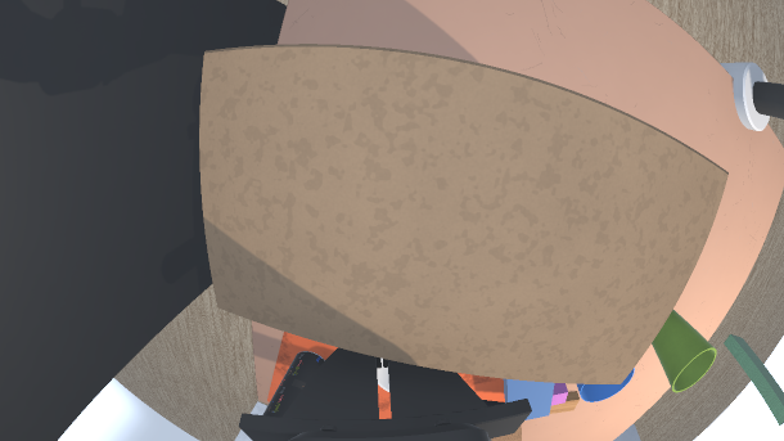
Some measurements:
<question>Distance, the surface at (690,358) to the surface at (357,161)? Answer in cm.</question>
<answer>39.8 cm</answer>
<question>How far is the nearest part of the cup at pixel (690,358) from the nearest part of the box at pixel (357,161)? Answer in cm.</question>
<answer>26.1 cm</answer>
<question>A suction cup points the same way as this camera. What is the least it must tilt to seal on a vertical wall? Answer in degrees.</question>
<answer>68°</answer>
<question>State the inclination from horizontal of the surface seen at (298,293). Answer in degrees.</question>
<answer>0°</answer>
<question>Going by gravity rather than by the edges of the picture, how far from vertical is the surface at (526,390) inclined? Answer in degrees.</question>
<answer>90°</answer>
